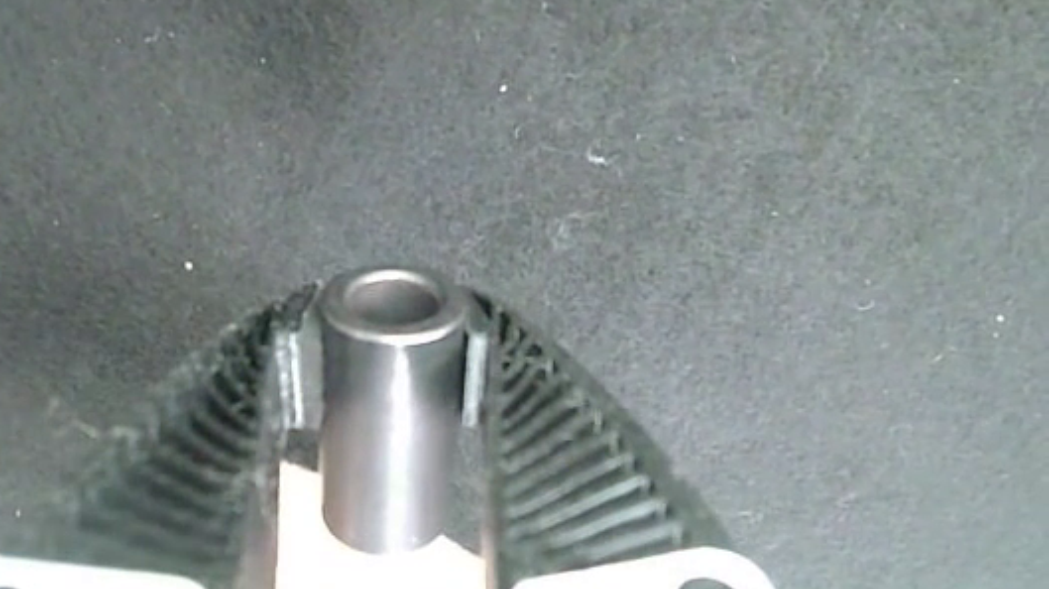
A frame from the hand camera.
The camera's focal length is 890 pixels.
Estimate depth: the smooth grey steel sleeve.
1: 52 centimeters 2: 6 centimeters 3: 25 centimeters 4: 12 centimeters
4
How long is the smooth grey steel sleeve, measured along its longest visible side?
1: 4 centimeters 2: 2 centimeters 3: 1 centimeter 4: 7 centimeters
1
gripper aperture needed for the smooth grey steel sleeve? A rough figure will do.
2 centimeters.
